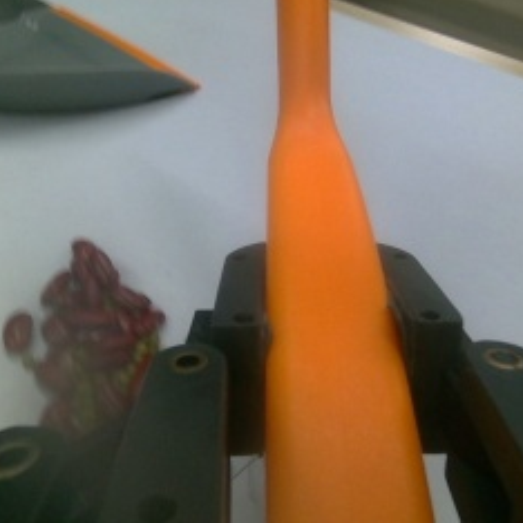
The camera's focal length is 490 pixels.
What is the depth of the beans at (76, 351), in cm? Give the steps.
Real size: about 4.4 cm
Opposite edges: (43, 391), (130, 289)
Size in the image = sqrt((130 - 43)^2 + (391 - 289)^2) = 134 px
Depth = focal length * real size / size in the image = 490 * 4.4 / 134 = 16.1 cm
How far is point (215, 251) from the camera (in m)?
0.19
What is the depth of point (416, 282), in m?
0.09
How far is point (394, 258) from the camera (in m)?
0.10
